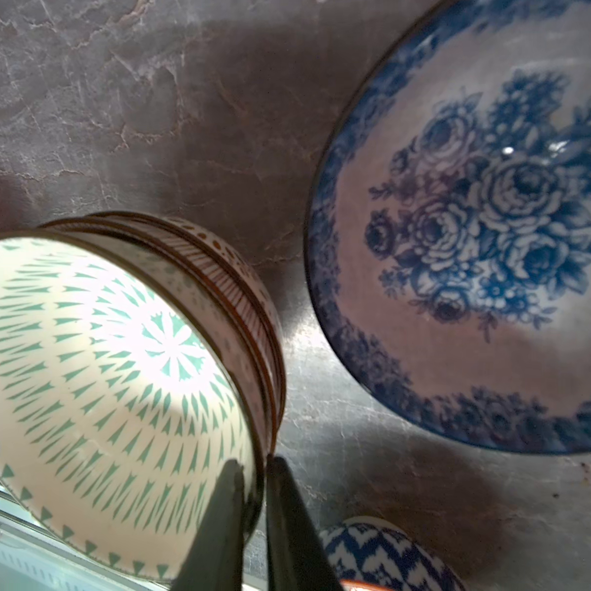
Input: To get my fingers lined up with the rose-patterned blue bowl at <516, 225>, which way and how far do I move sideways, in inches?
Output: It comes to 3.8 inches to the right.
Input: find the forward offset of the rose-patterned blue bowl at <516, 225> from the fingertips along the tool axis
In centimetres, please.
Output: 5.7 centimetres.
